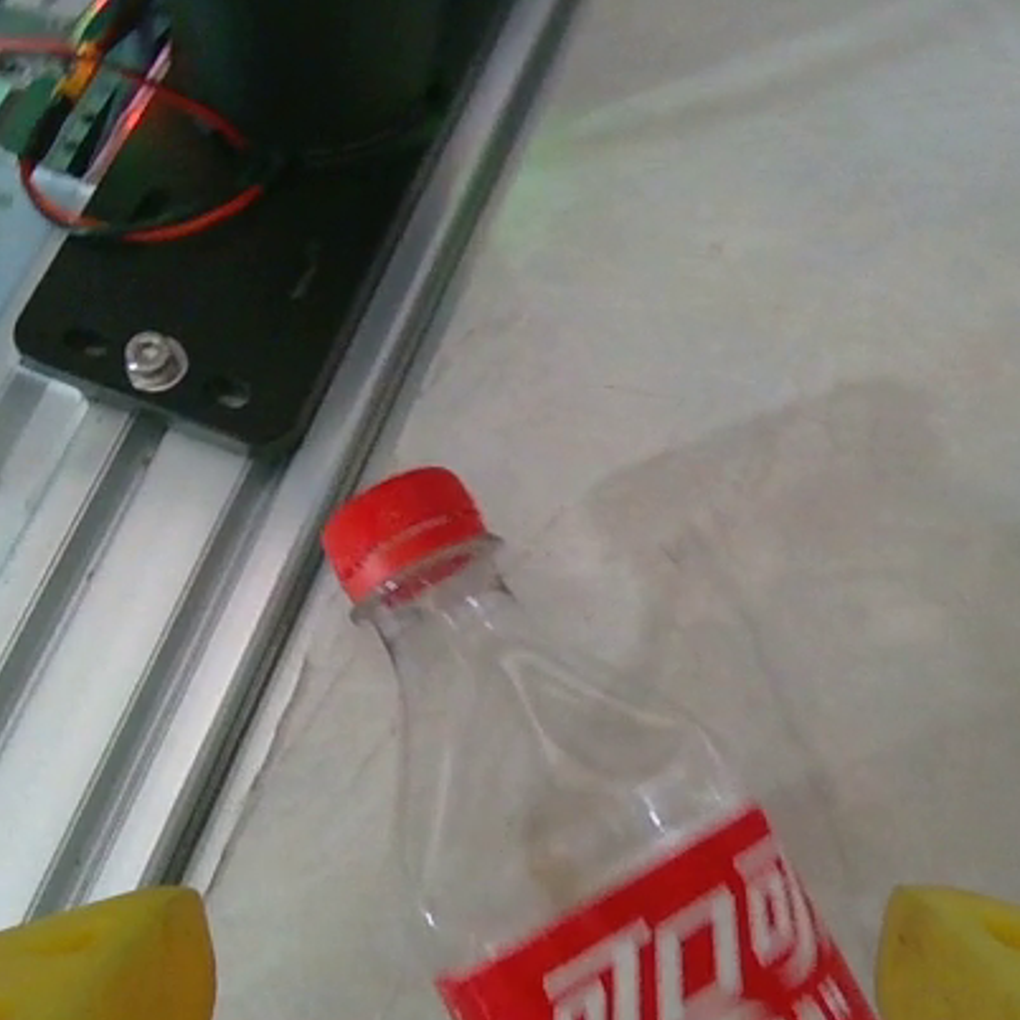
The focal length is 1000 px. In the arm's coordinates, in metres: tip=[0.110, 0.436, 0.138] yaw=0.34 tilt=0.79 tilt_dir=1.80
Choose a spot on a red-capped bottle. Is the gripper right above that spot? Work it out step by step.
Red-capped bottle: pixel (658, 1008)
Spot straight below the gripper: (498, 931)
Error right in the picture ≈ 0.024 m
Error up in the picture ≈ -0.011 m
Picture right, in the arm's axes = (cos(yaw), sin(yaw)) = (cos(0.34), sin(0.34)) = (0.943, 0.333)
Picture up, in the arm's axes = (-sin(yaw), cos(yaw)) = (-0.333, 0.943)
Move = error right * picture right + error up * picture up = 0.024 * (0.943, 0.333) + (-0.011) * (-0.333, 0.943) = (0.026, -0.002) m
Target = tip + move = (0.110, 0.436) + (0.026, -0.002) = (0.136, 0.434) m
Distance to move = sqrt(0.026^2 + (-0.002)^2) = 0.026 m
Lined up (within 0.02 m)? 0.026 >= 0.02, so no
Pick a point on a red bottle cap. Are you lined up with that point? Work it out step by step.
Red bottle cap: pixel (409, 516)
Spot straight below the gripper: (498, 931)
Error right in the picture ≈ -0.016 m
Error up in the picture ≈ 0.072 m
Picture right, in the arm's axes = (cos(yaw), sin(yaw)) = (cos(0.34), sin(0.34)) = (0.943, 0.333)
Picture up, in the arm's axes = (-sin(yaw), cos(yaw)) = (-0.333, 0.943)
Move = error right * picture right + error up * picture up = -0.016 * (0.943, 0.333) + 0.072 * (-0.333, 0.943) = (-0.039, 0.063) m
Target = tip + move = (0.110, 0.436) + (-0.039, 0.063) = (0.071, 0.499) m
Distance to move = sqrt((-0.039)^2 + 0.063^2) = 0.074 m
Lined up (within 0.02 m)? 0.074 >= 0.02, so no
